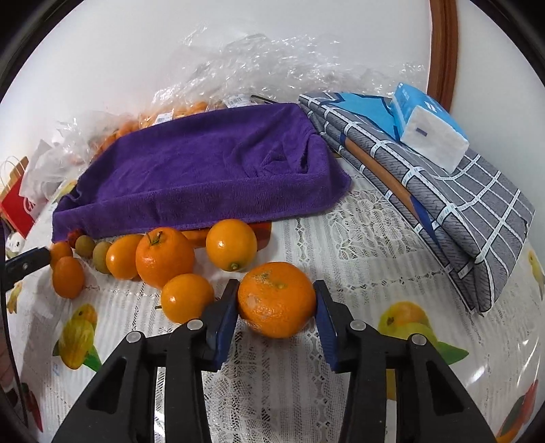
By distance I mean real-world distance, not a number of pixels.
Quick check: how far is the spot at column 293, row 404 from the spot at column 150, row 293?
12.1 centimeters.

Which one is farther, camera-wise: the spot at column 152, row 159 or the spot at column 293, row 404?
The spot at column 152, row 159.

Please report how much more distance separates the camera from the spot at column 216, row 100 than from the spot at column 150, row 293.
19.9 centimeters.

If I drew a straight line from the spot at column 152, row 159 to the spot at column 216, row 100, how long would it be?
17.4 centimeters.

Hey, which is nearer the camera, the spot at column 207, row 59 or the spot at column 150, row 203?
The spot at column 150, row 203.

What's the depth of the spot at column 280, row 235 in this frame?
15.9 centimeters.

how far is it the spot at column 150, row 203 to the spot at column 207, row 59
38.6 centimeters.

